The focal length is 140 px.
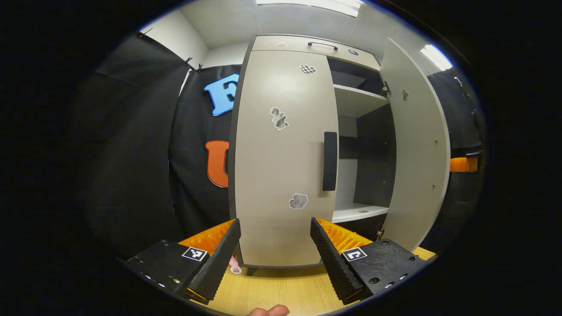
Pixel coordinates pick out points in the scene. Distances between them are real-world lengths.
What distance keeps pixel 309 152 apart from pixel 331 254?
0.847 ft

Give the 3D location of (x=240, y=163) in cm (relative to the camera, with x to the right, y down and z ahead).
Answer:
(-9.1, 1.3, 30.5)

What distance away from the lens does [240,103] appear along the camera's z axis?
305 mm

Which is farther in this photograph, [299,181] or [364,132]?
[364,132]

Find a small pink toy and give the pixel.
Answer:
(235, 264)

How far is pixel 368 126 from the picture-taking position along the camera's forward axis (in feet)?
1.69

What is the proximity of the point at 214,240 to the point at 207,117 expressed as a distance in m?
0.82

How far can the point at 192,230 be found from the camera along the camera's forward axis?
669 millimetres

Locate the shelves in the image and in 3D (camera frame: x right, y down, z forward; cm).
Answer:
(358, 100), at (27.4, -23.2, 40.8)

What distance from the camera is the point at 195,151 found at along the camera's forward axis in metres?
0.70

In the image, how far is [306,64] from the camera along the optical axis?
1.057 ft

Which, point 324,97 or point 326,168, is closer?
point 326,168

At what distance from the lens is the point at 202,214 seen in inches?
27.54

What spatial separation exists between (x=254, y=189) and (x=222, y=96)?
735mm

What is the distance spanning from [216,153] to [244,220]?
21.38 inches

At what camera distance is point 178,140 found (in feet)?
2.17

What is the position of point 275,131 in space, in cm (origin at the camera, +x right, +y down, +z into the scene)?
(-1.1, -6.8, 31.0)

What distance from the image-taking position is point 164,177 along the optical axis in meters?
0.56

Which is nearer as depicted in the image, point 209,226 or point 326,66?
point 326,66

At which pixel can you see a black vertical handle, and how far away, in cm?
(330, 161), 28.2 cm
